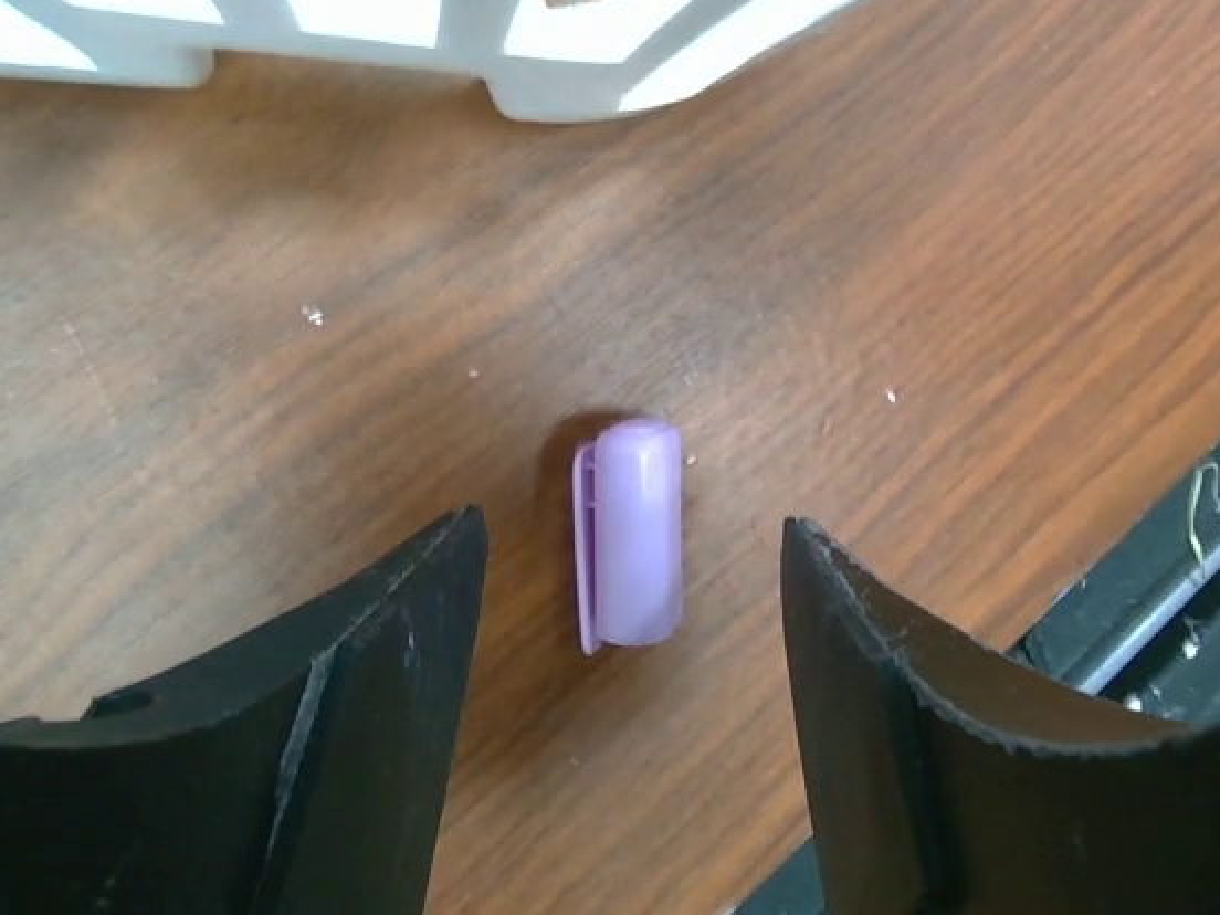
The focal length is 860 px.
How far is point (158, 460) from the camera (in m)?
0.152
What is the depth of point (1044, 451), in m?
0.209
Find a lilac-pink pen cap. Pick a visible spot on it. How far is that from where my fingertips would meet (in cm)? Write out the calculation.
Where the fingertips would meet: pixel (629, 534), depth ≈ 14.8 cm
Lilac-pink pen cap: pixel (630, 467), depth ≈ 15.8 cm
Forward = object depth - fingertip depth = 15.8 - 14.8 = 1.0 cm
Right of the fingertips ≈ 0.0 cm
Down from the fingertips ≈ -1.1 cm
Total distance = √(forward² + right² + down²) = √(1.0² + 0.0² + (-1.1)²) = 1.5 cm
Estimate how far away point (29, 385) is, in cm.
14.6
